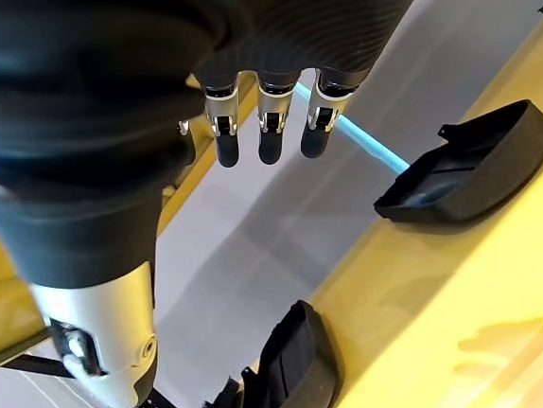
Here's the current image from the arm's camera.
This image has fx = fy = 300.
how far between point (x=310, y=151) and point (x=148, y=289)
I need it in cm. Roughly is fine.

12 cm

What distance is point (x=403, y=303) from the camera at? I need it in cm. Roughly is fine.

29 cm

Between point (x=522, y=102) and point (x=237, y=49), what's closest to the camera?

point (x=237, y=49)

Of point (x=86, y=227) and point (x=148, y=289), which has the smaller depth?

point (x=86, y=227)

